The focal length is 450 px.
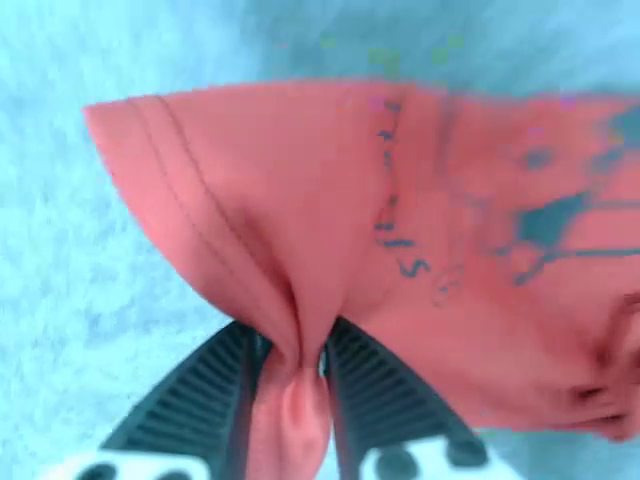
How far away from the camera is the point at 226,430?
0.09 metres

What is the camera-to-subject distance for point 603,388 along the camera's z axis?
192 mm

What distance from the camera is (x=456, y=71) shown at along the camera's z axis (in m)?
0.17

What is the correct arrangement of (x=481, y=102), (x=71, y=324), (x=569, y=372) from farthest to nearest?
1. (x=71, y=324)
2. (x=569, y=372)
3. (x=481, y=102)

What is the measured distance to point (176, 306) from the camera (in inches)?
8.05

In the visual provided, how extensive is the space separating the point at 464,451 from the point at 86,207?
17.8 centimetres

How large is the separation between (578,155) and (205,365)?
0.14 meters

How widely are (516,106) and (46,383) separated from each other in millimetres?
242

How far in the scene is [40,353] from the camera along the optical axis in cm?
21.5

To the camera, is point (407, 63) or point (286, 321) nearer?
point (286, 321)

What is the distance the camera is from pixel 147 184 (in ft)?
0.37

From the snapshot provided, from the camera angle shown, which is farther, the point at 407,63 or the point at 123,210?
the point at 123,210

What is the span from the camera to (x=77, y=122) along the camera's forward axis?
0.18 meters

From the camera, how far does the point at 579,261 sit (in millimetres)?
177

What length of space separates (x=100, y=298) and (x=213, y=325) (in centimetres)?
5.2

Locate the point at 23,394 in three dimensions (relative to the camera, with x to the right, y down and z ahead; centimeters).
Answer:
(-14.5, 7.5, 22.2)

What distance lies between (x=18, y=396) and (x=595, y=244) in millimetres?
269

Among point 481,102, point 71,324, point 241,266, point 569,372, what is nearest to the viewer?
point 241,266

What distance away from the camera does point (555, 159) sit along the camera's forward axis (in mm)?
163

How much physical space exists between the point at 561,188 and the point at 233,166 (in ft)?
0.41

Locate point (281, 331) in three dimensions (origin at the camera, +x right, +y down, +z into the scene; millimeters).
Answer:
(-10, 24, 121)

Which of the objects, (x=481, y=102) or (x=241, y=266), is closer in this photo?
(x=241, y=266)

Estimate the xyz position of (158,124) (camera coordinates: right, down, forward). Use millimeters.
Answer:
(-39, -28, 110)
